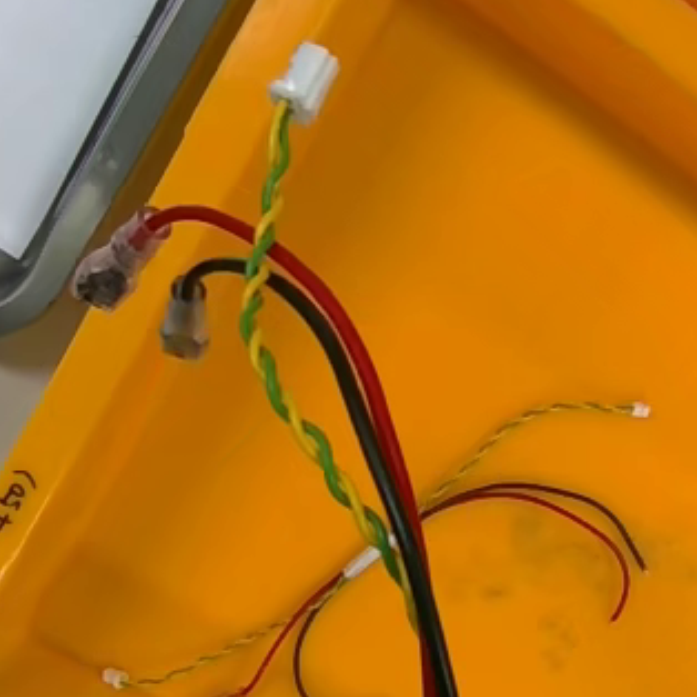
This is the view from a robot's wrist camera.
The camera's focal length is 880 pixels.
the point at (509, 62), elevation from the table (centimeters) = 0
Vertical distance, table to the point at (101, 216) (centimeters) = 2
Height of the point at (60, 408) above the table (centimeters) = 7
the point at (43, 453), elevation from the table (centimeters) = 7
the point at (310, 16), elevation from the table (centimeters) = 6
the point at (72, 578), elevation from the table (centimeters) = 0
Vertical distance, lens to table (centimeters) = 30
